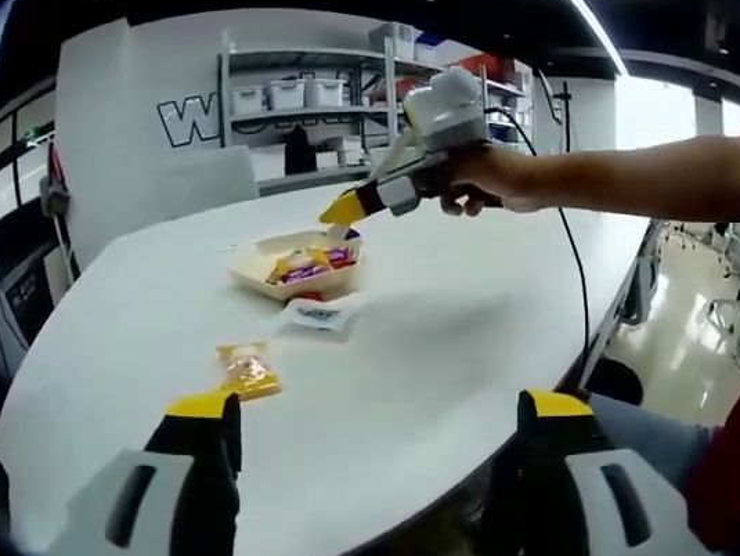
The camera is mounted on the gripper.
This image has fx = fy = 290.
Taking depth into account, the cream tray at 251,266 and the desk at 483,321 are 14.0 inches apart.
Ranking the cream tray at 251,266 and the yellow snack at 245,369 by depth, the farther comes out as the cream tray.
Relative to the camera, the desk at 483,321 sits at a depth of 12.1 inches.
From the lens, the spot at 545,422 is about 3.1 inches away.
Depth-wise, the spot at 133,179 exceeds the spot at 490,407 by 63.8 inches.
